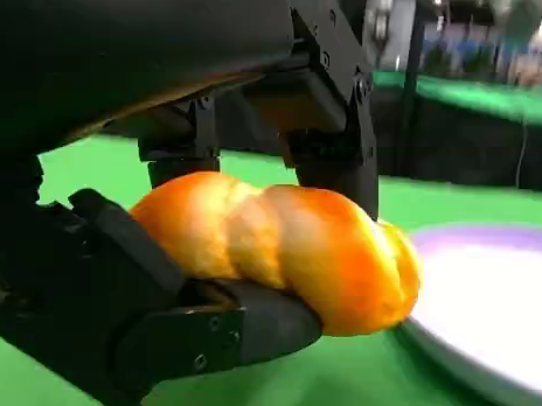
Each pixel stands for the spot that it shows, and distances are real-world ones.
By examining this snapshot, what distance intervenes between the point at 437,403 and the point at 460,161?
32.66 inches

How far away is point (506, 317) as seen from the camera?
244mm

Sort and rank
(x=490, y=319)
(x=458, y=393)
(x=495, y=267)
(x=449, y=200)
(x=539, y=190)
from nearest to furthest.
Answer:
(x=458, y=393) < (x=490, y=319) < (x=495, y=267) < (x=449, y=200) < (x=539, y=190)

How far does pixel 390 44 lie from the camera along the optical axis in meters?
1.597

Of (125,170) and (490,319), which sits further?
(125,170)

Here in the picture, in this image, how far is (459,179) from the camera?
3.062 ft

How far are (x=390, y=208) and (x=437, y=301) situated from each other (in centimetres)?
20.4

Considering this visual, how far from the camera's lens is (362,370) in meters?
0.201

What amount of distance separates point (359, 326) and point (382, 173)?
895 millimetres

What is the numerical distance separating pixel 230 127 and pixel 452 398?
933mm

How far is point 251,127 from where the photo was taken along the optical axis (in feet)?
3.438

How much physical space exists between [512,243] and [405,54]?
1412 mm

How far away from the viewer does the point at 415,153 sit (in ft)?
3.138

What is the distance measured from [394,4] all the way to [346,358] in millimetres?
1576

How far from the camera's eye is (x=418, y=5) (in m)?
0.868

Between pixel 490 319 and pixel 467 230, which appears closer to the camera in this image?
pixel 490 319

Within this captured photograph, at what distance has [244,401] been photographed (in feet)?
0.592

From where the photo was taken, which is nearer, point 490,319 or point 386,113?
point 490,319

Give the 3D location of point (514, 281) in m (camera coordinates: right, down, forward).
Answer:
(0.156, 0.051, 0.286)

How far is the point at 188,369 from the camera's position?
98 millimetres

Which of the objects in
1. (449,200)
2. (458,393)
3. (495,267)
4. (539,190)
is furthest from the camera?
(539,190)

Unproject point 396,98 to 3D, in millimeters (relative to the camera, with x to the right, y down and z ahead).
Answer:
(264, -221, 945)

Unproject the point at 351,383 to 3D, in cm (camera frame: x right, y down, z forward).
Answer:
(3.4, 7.6, 19.3)
